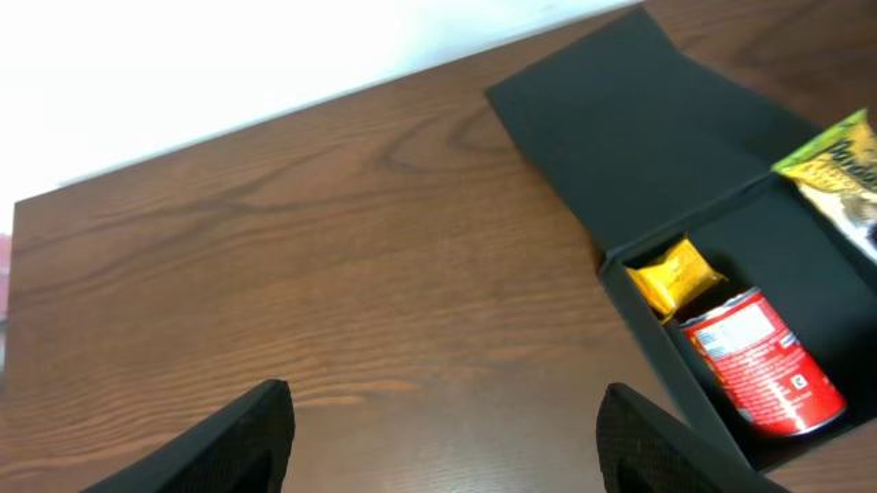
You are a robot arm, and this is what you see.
Looking at the gripper, is the yellow packet located at (x=829, y=166) off to its left or its right? Use a full sentence.
The yellow packet located at (x=829, y=166) lies to the gripper's right.
Tell me the sideways distance I'd have to cover to line up with the yellow-orange snack packet located at (x=680, y=275). Use a full sentence.
Laterally, the yellow-orange snack packet located at (x=680, y=275) lies away from the gripper tips by 212 mm right.
I want to know the distance between the gripper fingertips and the red can located at (x=787, y=399). Use a full sentence.
The separation between the fingertips and the red can located at (x=787, y=399) measures 348 mm.
After a 380 mm push forward along its pointing axis, is the end effector still shy of the yellow-orange snack packet located at (x=680, y=275)? (Y/N)
N.
How far forward, along the gripper's axis, is the yellow packet located at (x=829, y=166) from the tips of the jaws? Use a full sentence.
Counting only the direction the gripper points, the yellow packet located at (x=829, y=166) is ahead of the jaw tips by 235 mm.
